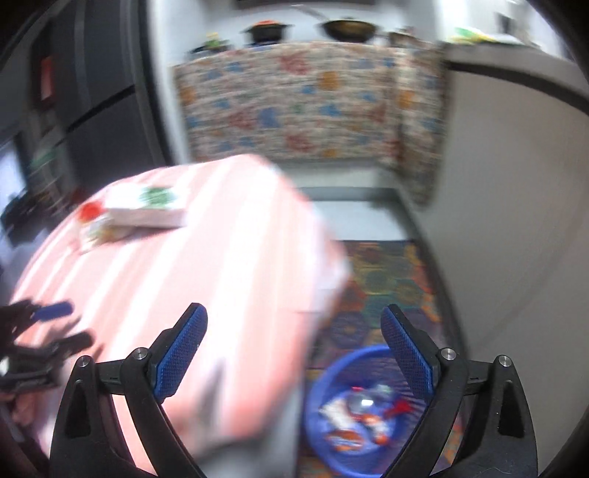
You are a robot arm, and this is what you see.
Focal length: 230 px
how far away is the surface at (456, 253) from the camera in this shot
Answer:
557 mm.
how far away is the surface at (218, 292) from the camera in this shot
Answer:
212 mm.
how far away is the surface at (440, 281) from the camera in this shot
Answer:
661 mm.
